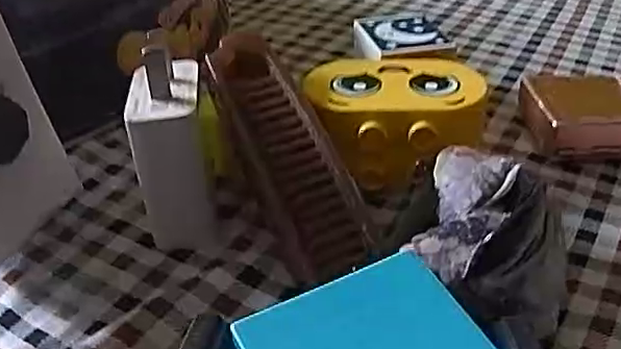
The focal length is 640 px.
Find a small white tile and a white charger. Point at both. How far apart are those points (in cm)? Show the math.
Small white tile: at (402, 32), depth: about 25.4 cm
White charger: at (168, 147), depth: about 17.4 cm
Offset across the image: about 8.6 cm
Depth offset = 25.4 - 17.4 = 8.0 cm
Distance = sqrt(offset across the image^2 + depth offset^2) = sqrt(8.6^2 + 8.0^2) = 11.7 cm
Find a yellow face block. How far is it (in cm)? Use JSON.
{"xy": [392, 116], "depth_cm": 20.1}
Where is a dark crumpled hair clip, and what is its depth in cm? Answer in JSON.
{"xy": [496, 220], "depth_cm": 15.0}
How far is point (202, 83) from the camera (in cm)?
20.6
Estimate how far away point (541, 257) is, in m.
0.145
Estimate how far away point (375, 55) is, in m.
0.242
